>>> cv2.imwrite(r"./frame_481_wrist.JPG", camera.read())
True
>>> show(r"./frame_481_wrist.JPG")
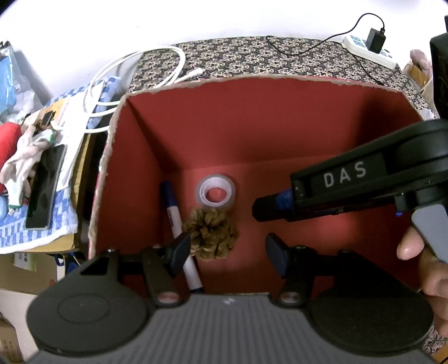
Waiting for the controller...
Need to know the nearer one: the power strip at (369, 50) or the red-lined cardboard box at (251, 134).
The closer one is the red-lined cardboard box.
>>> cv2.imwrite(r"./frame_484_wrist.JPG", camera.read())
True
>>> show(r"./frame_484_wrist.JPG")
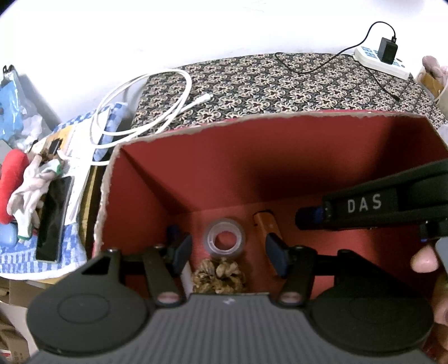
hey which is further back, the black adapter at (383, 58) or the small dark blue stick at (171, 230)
The farther one is the black adapter.
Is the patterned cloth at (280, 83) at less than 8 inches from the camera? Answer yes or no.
No
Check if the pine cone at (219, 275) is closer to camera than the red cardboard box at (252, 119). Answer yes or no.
No
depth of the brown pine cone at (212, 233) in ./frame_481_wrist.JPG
7 inches from the camera.
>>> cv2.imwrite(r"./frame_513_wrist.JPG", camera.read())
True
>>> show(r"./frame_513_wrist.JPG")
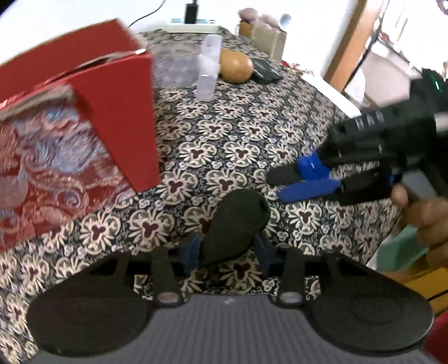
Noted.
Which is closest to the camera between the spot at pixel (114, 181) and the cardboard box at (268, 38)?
The nearer one is the spot at pixel (114, 181).
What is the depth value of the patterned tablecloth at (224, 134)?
10 inches, roughly.
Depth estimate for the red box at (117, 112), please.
5 inches, roughly.
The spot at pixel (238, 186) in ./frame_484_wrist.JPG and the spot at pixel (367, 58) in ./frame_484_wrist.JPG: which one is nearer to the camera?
Going with the spot at pixel (238, 186) in ./frame_484_wrist.JPG.
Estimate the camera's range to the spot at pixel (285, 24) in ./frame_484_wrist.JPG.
15 inches, roughly.
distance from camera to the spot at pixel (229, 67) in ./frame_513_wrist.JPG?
It's about 12 inches away.
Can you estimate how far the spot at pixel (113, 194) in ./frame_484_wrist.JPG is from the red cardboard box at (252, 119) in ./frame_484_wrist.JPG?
Around 4 inches, point to point.
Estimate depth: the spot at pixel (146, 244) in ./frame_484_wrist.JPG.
It's roughly 7 inches from the lens.
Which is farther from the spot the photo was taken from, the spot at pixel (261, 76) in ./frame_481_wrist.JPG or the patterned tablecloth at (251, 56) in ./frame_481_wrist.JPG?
The patterned tablecloth at (251, 56) in ./frame_481_wrist.JPG sits farther back.
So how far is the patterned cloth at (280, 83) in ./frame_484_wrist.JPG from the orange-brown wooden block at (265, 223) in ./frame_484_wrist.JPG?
It's about 12 inches.
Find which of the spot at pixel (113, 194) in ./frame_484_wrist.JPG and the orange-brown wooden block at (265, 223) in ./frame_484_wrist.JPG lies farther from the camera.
The orange-brown wooden block at (265, 223) in ./frame_484_wrist.JPG sits farther back.
